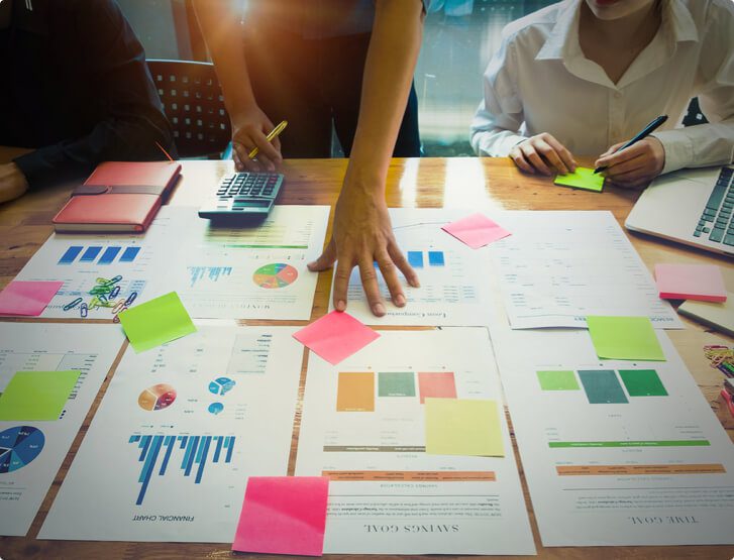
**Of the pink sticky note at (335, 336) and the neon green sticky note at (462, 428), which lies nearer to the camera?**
The neon green sticky note

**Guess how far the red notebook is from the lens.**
89.3cm

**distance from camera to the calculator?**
88.7cm

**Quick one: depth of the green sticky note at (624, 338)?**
66.4cm

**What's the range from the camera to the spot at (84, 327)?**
69.8cm

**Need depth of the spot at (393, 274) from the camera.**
73.1cm

